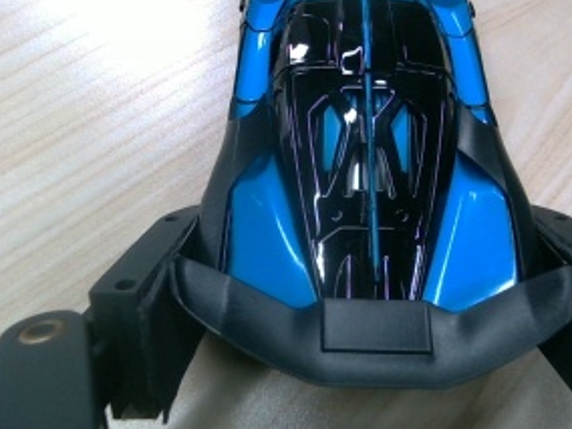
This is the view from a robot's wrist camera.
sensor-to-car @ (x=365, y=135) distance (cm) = 8
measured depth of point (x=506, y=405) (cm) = 9
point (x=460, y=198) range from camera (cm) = 8
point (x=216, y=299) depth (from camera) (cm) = 7
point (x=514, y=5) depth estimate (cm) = 15
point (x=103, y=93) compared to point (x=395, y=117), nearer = point (x=395, y=117)
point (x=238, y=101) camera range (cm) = 9
